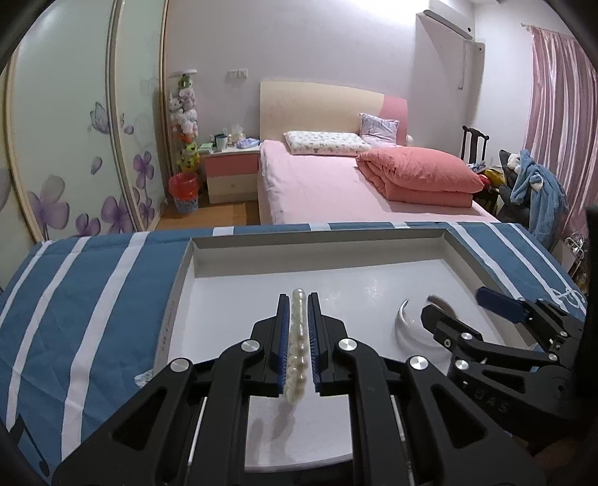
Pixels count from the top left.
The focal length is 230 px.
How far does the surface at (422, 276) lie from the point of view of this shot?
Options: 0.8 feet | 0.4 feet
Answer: 0.8 feet
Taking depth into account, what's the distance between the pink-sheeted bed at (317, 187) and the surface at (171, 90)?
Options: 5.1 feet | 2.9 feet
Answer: 5.1 feet
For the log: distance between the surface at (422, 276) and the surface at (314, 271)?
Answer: 0.4 feet
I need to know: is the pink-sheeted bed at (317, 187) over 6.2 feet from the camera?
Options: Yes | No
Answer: No
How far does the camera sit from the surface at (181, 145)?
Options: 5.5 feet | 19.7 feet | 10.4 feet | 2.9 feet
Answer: 5.5 feet
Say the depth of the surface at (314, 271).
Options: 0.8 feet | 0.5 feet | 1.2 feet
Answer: 0.8 feet
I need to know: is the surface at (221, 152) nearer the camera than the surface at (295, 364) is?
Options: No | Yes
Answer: No
